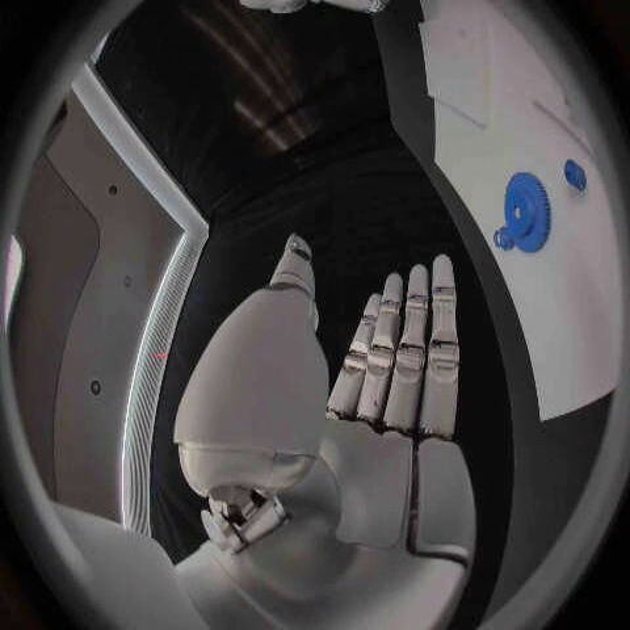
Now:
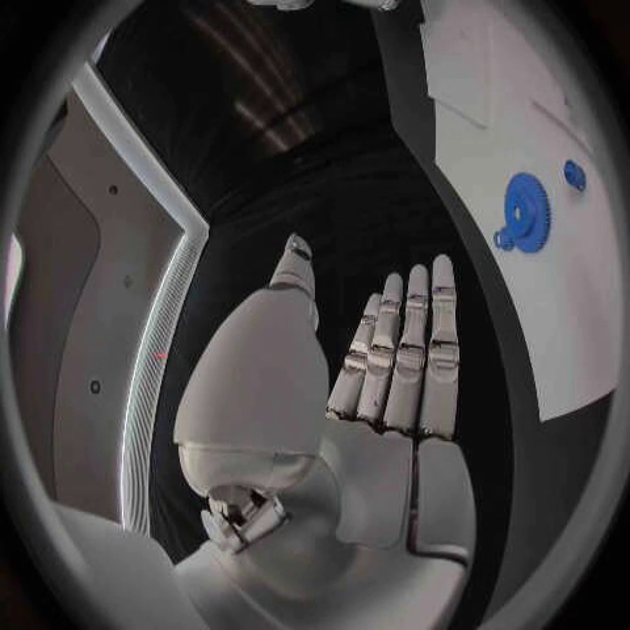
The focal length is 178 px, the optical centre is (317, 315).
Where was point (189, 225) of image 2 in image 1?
[189, 225]
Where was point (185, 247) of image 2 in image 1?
[185, 247]
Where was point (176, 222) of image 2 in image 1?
[176, 222]
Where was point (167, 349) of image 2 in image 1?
[167, 349]
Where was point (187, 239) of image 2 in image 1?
[186, 239]
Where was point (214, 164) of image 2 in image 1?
[214, 164]
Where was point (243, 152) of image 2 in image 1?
[243, 152]
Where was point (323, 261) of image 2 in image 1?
[323, 261]
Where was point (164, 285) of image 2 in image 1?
[164, 285]
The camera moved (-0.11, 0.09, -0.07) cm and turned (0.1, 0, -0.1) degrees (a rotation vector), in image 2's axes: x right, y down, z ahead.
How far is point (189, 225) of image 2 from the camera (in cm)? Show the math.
Same point in image 1: (189, 225)
Lens distortion: too large to triangulate
Depth by eye ≈ 133.4 cm
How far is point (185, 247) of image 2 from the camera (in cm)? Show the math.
Same point in image 1: (185, 247)
Lens distortion: too large to triangulate
Depth by eye ≈ 130.9 cm
